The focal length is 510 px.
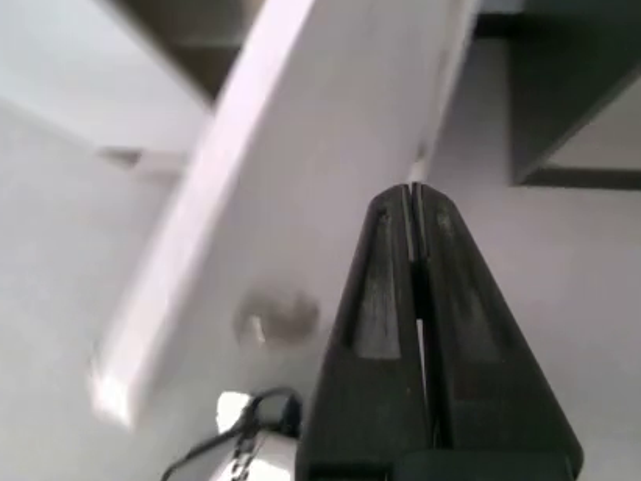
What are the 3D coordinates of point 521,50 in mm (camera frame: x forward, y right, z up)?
(910, 375, 355)

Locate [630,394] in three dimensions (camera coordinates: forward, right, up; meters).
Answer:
(0.957, 0.616, -0.307)

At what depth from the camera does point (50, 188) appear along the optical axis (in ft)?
3.76

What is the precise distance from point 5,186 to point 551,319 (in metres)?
1.17

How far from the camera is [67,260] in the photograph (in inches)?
44.90

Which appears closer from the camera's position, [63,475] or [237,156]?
[237,156]

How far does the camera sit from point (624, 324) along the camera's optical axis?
0.96m

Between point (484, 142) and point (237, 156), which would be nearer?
point (237, 156)

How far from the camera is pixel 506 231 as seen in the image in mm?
994

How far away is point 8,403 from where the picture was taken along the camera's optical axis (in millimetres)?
1152

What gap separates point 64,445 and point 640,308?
121.5 cm

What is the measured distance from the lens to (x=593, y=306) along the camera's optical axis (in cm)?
96.8

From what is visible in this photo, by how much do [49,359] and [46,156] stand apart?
0.43 metres

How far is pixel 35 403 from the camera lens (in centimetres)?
114.3

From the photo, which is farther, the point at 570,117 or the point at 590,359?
the point at 590,359

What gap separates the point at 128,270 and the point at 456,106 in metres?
0.77

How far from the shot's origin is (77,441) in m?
1.13

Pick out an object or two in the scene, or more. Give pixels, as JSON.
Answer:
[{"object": "open door", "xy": [300, 153]}]
